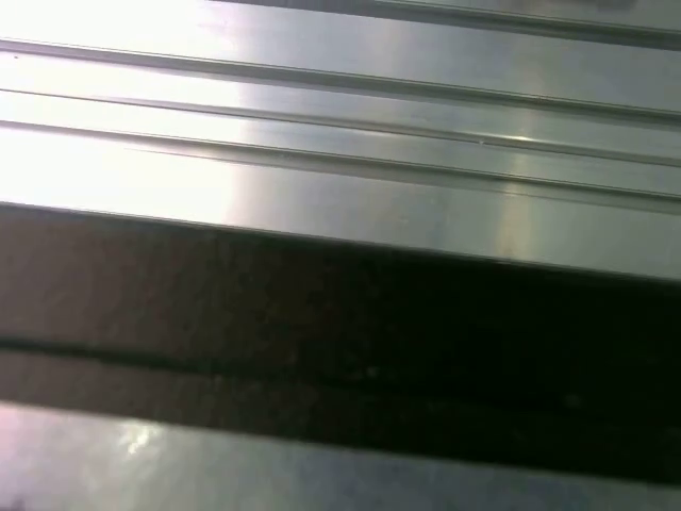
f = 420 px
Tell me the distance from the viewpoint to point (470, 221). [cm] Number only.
20.1
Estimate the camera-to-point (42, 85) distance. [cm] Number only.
20.0
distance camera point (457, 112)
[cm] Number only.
20.3
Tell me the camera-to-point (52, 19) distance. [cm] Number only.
19.9
